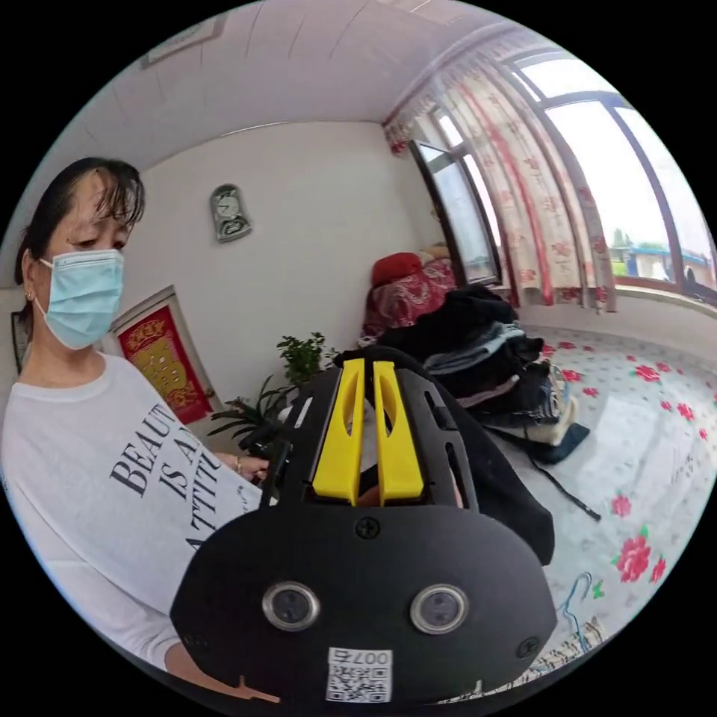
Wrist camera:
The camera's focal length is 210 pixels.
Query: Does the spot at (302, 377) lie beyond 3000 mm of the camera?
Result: no
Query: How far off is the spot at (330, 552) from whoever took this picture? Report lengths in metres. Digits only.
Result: 0.039
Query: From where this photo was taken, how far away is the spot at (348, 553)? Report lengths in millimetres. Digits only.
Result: 38
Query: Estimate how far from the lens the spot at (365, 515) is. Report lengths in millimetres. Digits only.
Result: 47
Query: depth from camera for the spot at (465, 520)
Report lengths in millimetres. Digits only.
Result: 42
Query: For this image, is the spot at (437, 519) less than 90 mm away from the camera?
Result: yes
